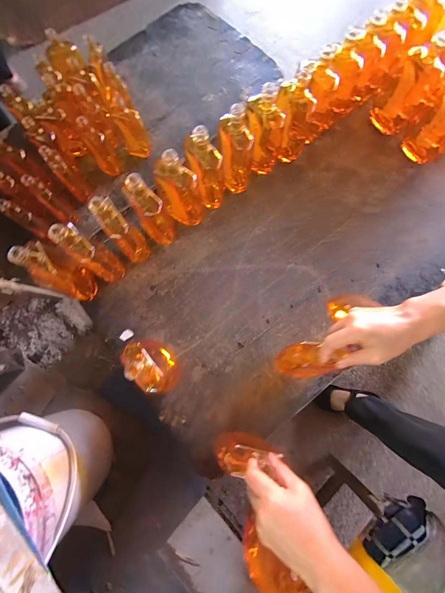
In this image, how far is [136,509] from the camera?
29.79 inches

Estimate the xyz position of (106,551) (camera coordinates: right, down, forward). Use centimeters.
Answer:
(-32.9, 72.6, 69.5)

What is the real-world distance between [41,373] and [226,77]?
129.8cm

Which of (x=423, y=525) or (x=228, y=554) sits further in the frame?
(x=228, y=554)

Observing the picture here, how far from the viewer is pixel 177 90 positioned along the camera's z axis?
96.2 centimetres

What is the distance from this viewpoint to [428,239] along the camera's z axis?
620mm

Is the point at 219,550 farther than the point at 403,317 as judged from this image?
Yes

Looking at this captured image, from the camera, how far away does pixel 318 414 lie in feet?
2.696

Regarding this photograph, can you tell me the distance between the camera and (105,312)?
578 millimetres

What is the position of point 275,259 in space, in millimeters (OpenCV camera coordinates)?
(131, -90, 601)

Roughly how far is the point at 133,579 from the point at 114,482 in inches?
9.54

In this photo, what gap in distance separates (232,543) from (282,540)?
69.1cm

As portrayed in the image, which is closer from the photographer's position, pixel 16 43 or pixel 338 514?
pixel 338 514

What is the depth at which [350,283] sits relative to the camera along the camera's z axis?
23.28 inches

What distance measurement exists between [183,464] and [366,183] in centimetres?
102.0

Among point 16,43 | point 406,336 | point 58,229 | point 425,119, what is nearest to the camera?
point 406,336

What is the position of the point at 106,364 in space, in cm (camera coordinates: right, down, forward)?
(-39.2, 22.9, 82.5)

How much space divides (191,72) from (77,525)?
161.5cm

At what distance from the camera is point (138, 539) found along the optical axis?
729mm

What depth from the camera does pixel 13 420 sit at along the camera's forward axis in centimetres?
60.1

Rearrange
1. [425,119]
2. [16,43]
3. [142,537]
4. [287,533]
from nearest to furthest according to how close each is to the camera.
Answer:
[287,533] < [425,119] < [142,537] < [16,43]

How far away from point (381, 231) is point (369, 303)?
236 millimetres

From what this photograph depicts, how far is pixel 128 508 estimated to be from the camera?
75.5 cm
